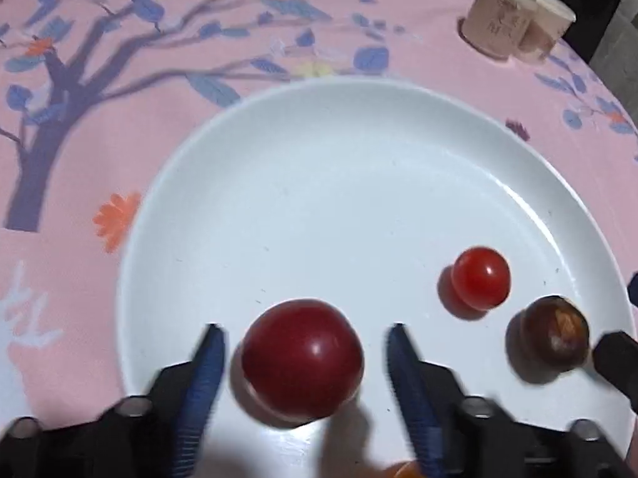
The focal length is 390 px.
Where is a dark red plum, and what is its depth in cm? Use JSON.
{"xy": [302, 366], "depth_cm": 10.8}
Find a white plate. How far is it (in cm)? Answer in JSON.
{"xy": [310, 152], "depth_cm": 19.6}
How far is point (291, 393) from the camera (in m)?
0.108
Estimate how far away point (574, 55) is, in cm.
42.6
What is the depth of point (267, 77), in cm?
24.7
